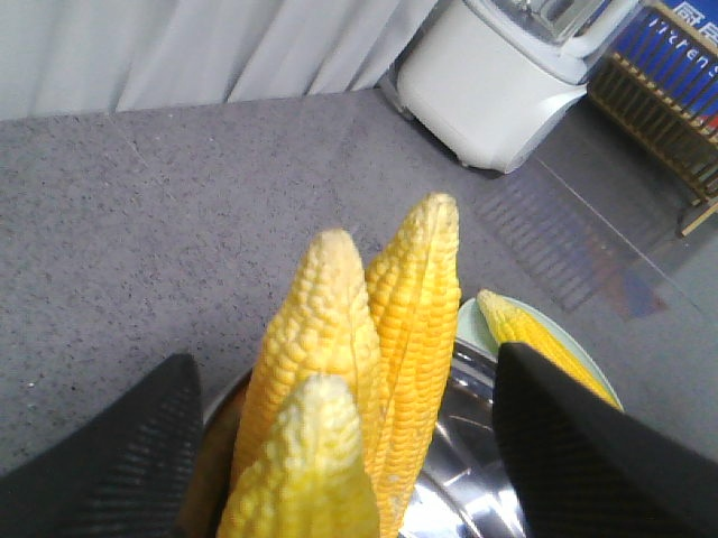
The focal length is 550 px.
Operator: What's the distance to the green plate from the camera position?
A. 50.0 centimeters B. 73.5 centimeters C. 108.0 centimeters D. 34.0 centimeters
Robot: A.
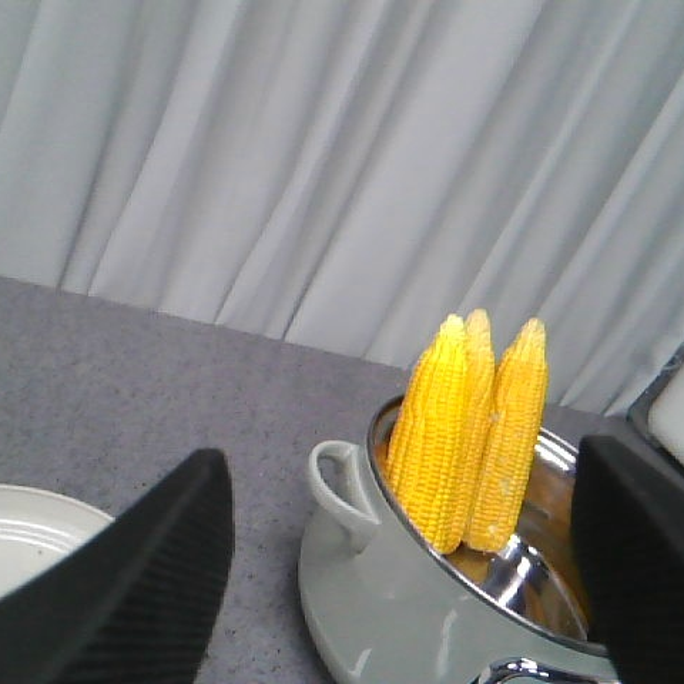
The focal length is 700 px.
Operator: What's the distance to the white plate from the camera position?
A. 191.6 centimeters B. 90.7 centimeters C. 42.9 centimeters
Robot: C.
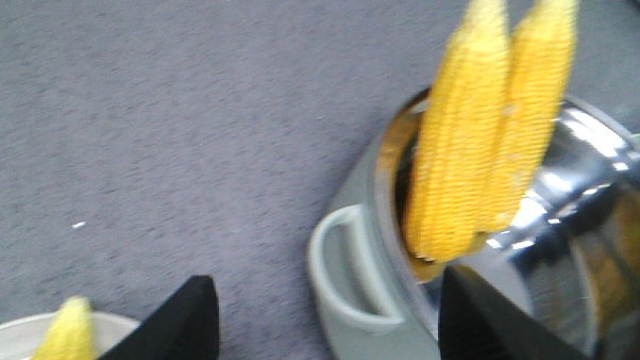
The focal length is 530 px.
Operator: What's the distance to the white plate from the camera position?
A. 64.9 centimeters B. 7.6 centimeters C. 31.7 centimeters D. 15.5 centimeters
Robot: C.
